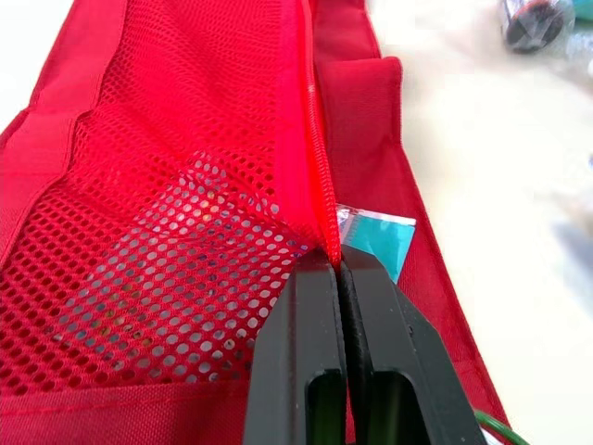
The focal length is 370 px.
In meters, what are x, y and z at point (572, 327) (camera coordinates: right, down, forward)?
(0.092, 0.035, 0.120)

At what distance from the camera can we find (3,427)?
0.09 meters

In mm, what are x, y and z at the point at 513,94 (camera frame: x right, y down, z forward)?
(113, -68, 187)

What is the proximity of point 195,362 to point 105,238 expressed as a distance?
0.06 m

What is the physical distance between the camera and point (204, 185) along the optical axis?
0.13 metres

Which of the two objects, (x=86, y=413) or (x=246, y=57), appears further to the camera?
(x=246, y=57)

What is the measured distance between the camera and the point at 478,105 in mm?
181

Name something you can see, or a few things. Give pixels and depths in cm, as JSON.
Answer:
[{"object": "teal packet", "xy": [375, 239], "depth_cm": 12.6}]

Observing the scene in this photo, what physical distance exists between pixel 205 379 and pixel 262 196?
5.7 cm

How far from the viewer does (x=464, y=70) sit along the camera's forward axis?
196 mm

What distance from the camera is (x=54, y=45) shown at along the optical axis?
18.2cm

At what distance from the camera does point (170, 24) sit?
0.17m

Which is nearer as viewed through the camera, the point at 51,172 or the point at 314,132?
the point at 314,132

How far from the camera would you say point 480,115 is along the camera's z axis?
0.18 metres

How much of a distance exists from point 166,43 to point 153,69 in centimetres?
1.4

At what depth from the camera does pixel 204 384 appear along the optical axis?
8.8 cm

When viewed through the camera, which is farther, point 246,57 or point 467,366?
point 246,57

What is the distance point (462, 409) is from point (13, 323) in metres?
0.12
